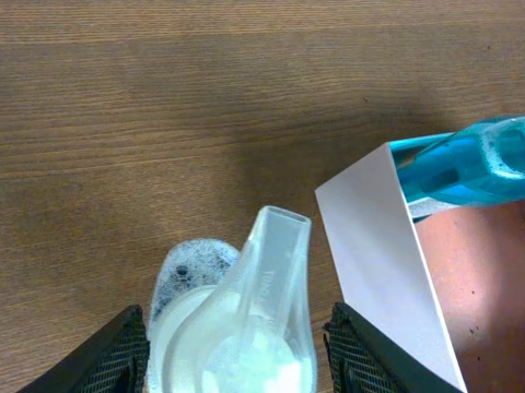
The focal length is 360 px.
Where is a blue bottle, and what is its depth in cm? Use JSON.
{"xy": [510, 159], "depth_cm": 14.5}
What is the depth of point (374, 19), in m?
0.338
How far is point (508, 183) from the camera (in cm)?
15.0
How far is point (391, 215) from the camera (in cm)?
19.1
